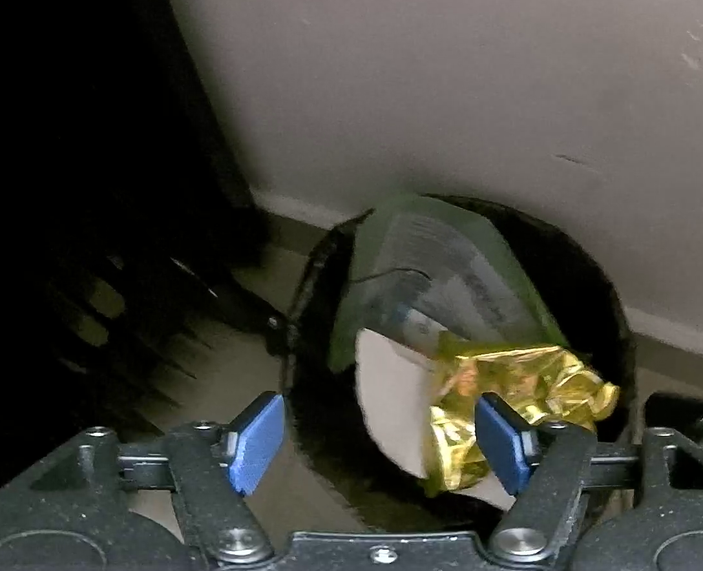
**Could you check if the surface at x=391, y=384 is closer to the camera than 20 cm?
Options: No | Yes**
No

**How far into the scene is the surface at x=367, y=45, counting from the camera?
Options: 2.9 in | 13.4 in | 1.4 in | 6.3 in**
13.4 in

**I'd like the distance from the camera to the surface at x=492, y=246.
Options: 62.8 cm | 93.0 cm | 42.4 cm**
42.4 cm

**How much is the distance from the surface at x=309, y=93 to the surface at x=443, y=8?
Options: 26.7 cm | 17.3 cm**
17.3 cm

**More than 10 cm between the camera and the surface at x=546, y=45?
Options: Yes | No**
Yes

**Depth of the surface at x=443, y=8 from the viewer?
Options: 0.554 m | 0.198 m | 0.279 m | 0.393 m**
0.279 m

